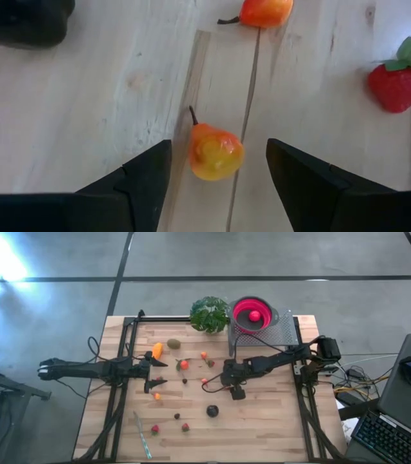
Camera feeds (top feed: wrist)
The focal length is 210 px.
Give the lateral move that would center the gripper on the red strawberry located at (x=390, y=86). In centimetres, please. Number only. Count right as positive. +11.0
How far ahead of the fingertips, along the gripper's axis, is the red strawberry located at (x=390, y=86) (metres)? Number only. 0.036
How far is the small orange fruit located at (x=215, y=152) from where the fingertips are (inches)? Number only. 0.2
